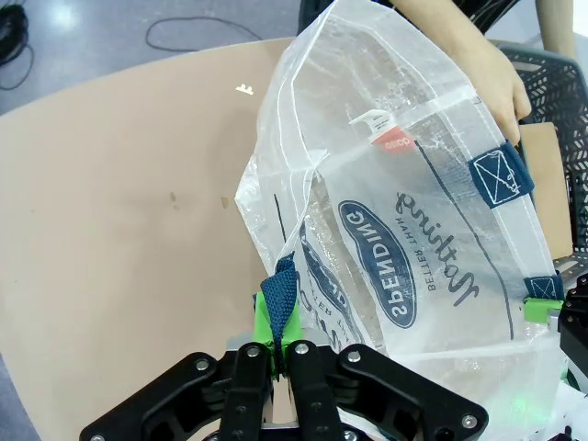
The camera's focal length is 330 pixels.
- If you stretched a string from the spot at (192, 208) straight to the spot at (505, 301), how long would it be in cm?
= 32.8
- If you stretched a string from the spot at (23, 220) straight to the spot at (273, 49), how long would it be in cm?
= 38.5
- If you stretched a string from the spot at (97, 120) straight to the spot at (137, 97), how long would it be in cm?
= 5.7
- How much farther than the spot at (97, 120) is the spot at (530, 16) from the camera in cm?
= 73.8
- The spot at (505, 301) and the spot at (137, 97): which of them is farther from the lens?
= spot at (137, 97)
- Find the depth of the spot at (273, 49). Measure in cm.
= 37.8
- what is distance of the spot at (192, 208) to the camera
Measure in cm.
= 36.1
